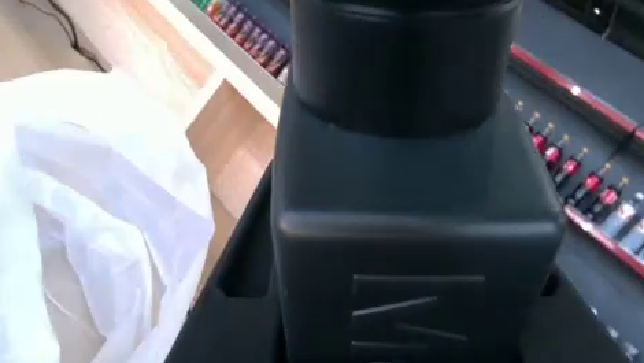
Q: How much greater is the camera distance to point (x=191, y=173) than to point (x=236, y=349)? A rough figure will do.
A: 266 millimetres.
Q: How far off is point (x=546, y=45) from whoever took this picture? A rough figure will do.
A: 1856 millimetres.
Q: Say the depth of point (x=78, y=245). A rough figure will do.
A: 350 millimetres.
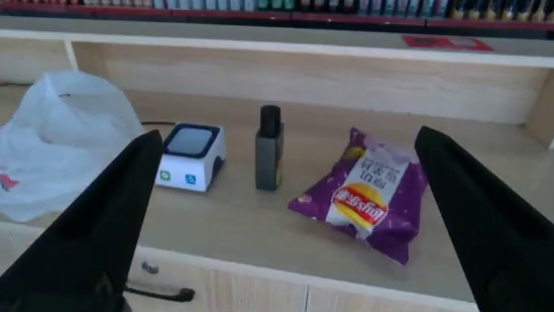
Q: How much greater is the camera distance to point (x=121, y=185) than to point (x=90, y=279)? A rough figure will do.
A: 22 millimetres.
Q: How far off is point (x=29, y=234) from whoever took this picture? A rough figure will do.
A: 453 millimetres.
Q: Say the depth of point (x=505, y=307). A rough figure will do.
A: 77 millimetres.
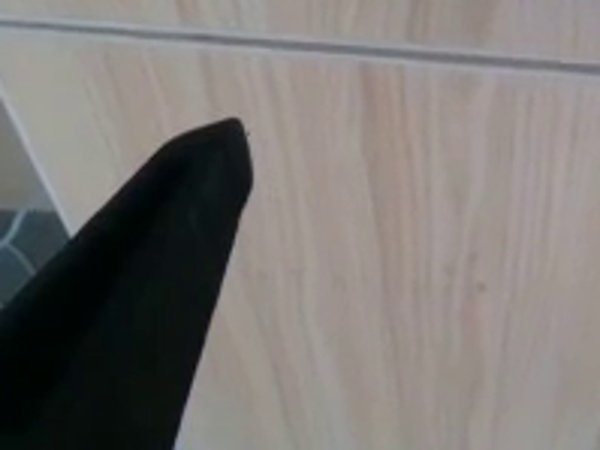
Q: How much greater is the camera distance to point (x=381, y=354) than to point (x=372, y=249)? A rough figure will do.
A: 83 millimetres.
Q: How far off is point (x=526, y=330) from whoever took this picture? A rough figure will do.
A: 572 millimetres.
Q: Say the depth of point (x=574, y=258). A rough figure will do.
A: 510 millimetres.
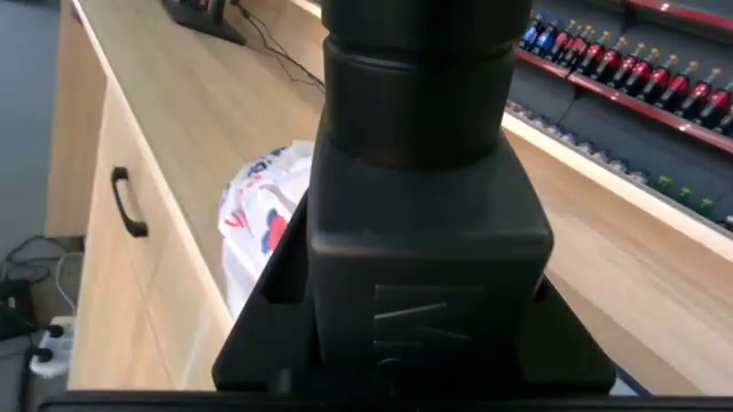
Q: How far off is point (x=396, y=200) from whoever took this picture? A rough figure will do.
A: 61 millimetres.
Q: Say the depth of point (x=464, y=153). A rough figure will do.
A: 65 millimetres.
